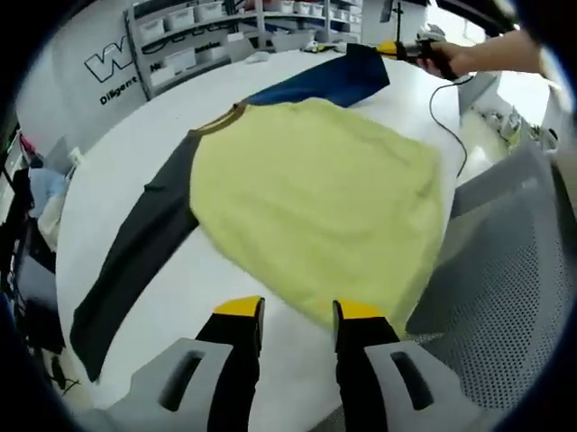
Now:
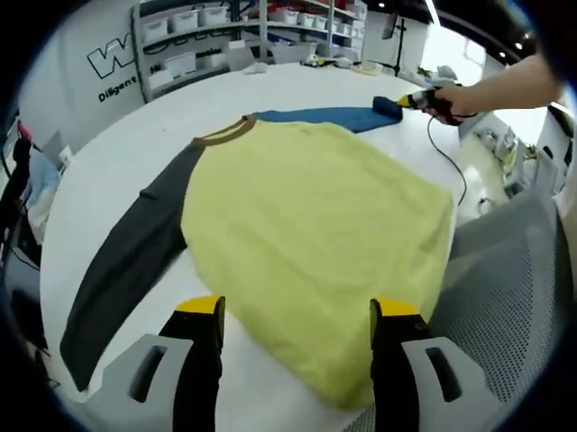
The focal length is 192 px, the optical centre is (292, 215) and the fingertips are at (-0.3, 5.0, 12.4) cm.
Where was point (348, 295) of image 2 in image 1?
[356, 240]
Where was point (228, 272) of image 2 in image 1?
[243, 239]
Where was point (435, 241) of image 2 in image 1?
[429, 188]
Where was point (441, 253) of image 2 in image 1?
[436, 196]
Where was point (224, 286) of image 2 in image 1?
[241, 253]
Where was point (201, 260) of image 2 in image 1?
[216, 233]
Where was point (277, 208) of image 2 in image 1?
[281, 177]
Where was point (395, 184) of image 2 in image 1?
[383, 143]
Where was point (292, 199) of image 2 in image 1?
[294, 167]
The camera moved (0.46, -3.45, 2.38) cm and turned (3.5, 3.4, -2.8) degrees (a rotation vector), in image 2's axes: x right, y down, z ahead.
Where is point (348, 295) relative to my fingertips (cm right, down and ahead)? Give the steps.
In image 1: (356, 240)
Lens distortion: too large to triangulate
Depth ≈ 15.5 cm
Right of the camera ≈ 5.0 cm
Down from the camera ≈ 7.1 cm
From the fingertips = (right, down, depth) - fingertips = (5.0, 7.1, 15.5) - (-0.3, 5.0, 12.4) = (5.3, 2.1, 3.1) cm
Would closing now pinch that exact spot? no
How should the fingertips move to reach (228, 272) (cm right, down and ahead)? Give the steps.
In image 1: (243, 239)
Lens distortion: too large to triangulate
Depth ≈ 16.7 cm
Right of the camera ≈ -5.9 cm
Down from the camera ≈ 5.3 cm
From the fingertips = (right, down, depth) - fingertips = (-5.9, 5.3, 16.7) - (-0.3, 5.0, 12.4) = (-5.6, 0.3, 4.3) cm
Would closing now pinch that exact spot? no
